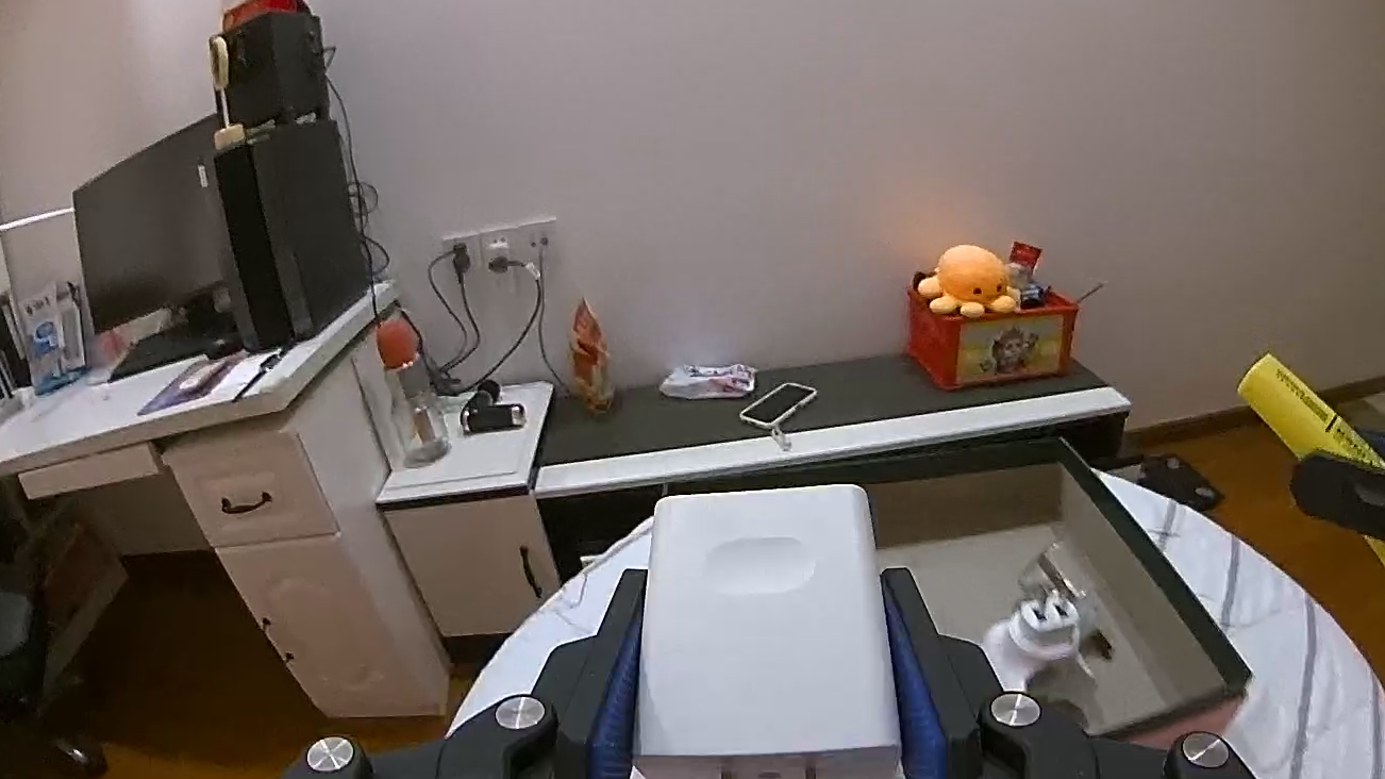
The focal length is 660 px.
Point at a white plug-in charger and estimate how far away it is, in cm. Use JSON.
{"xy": [766, 672], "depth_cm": 8.9}
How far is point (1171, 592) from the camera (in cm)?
29.6
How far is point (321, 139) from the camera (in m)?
0.920
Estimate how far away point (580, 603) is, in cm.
39.7
